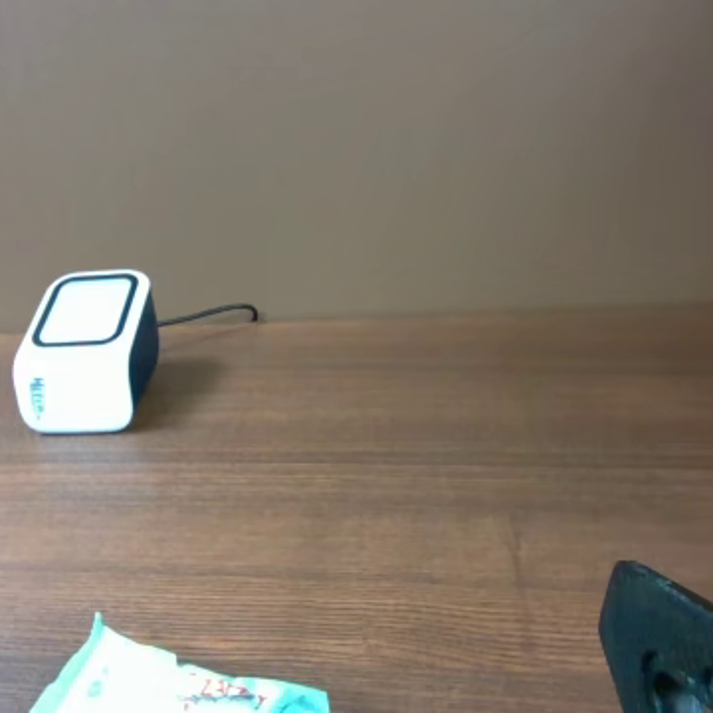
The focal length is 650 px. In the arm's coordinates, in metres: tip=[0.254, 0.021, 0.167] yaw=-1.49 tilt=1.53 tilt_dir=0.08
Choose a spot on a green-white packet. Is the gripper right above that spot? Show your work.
Green-white packet: pixel (125, 676)
Spot straight below the gripper: below the image
Gap right in the image ≈ -0.081 m
Gap up in the image ≈ 0.102 m
Image right, in the arm's axes = (cos(yaw), sin(yaw)) = (cos(-1.49), sin(-1.49)) = (0.081, -0.997)
Image up, in the arm's axes = (-sin(yaw), cos(yaw)) = (0.997, 0.081)
Move = gap right × image right + gap up × image up = -0.081 × (0.081, -0.997) + 0.102 × (0.997, 0.081) = (0.095, 0.089) m
New position = tip + move = (0.254, 0.021) + (0.095, 0.089) = (0.349, 0.110) m
Distance to move = √(0.095² + 0.089²) = 0.130 m
Lined up (within 0.02 m)? 0.130 ≥ 0.02, so no
